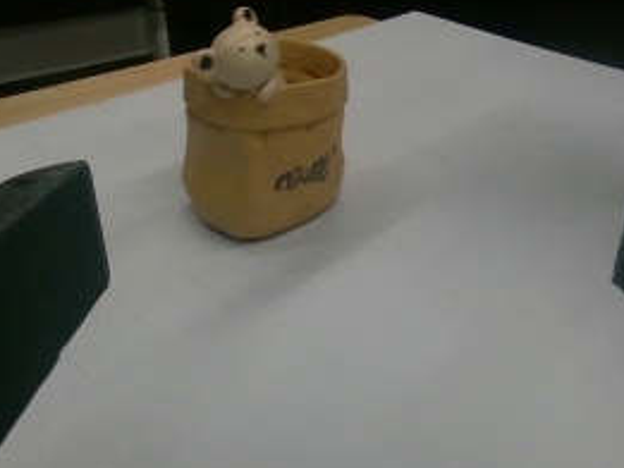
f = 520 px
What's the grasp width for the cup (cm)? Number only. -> 7.4
